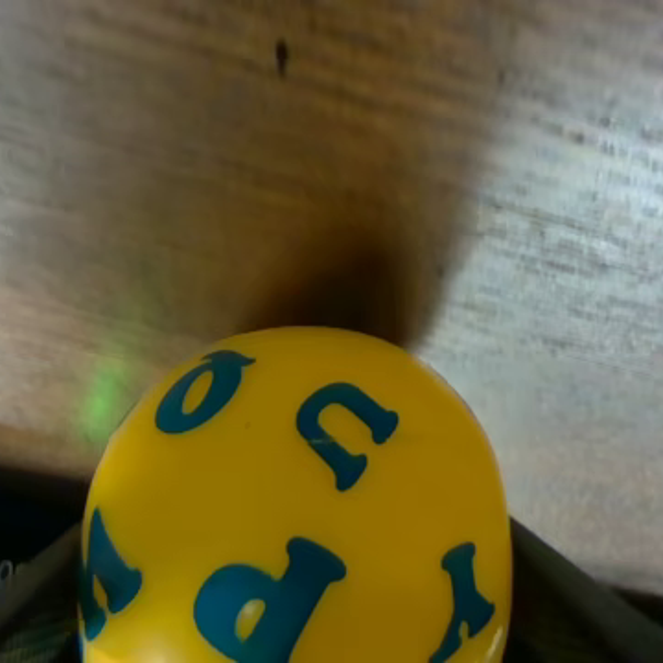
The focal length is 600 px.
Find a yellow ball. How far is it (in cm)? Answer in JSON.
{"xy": [297, 522], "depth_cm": 6.6}
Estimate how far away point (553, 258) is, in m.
0.09
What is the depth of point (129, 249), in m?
0.09
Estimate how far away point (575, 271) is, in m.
0.09
